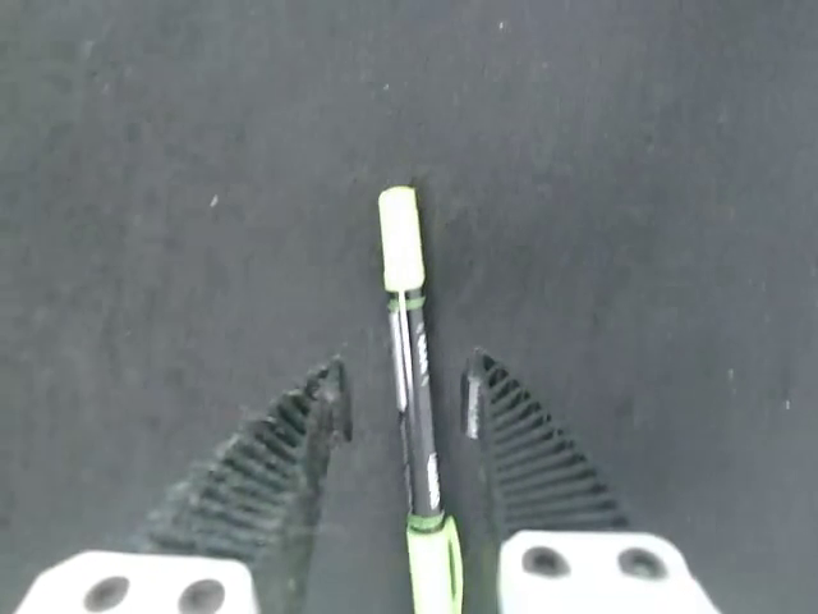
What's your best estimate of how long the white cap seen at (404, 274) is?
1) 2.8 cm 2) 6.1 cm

1) 2.8 cm

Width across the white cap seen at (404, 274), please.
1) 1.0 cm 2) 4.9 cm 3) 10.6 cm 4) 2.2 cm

1) 1.0 cm

